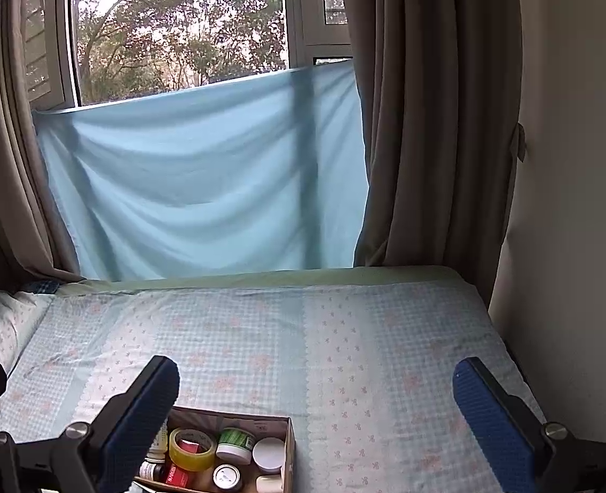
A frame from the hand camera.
the surface at (143, 342) distance from lens = 83.0 centimeters
the surface at (196, 396) camera range = 67.7 centimeters
the surface at (60, 338) → the surface at (143, 342) length = 35.1 centimeters
camera depth of the surface at (252, 486) = 49.0 centimeters
more distant: the surface at (142, 203) or the surface at (532, 200) = the surface at (142, 203)
distance camera to the surface at (213, 355) = 78.2 centimeters
dist the surface at (532, 200) to the surface at (142, 203) = 134.7 centimeters
